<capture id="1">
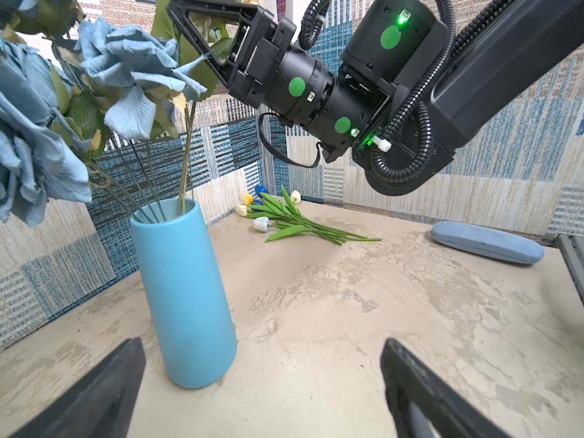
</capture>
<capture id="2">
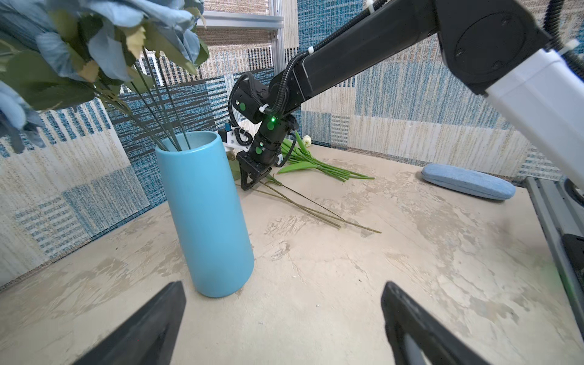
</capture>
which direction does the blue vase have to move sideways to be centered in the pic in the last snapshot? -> right
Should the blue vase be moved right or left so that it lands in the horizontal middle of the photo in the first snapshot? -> right
